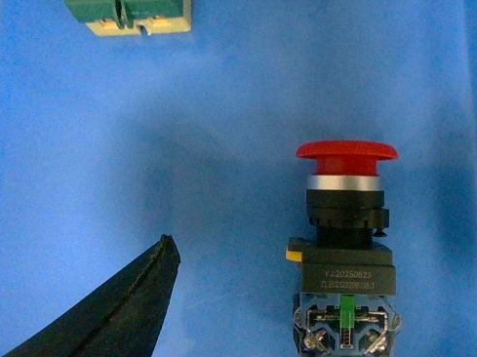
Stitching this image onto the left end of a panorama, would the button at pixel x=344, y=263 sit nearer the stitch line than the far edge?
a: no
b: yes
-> b
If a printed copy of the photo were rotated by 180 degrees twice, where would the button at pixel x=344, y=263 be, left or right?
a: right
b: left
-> a
